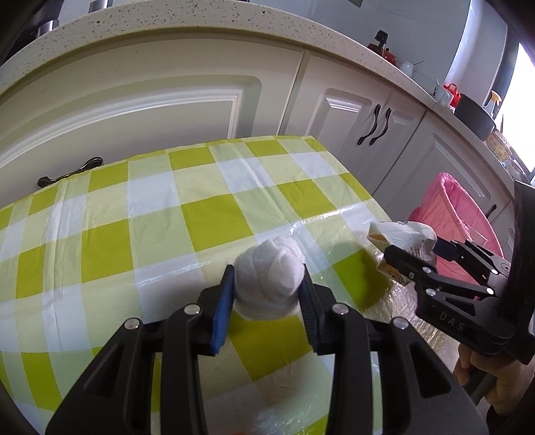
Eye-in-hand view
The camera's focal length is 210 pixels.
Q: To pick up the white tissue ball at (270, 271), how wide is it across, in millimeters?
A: I'd put it at 37 mm.
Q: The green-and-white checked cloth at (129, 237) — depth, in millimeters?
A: That's 157 mm.
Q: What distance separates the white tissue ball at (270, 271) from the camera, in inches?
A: It's 4.1 in away.
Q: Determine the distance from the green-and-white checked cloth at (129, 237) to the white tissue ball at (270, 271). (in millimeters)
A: I get 138 mm.
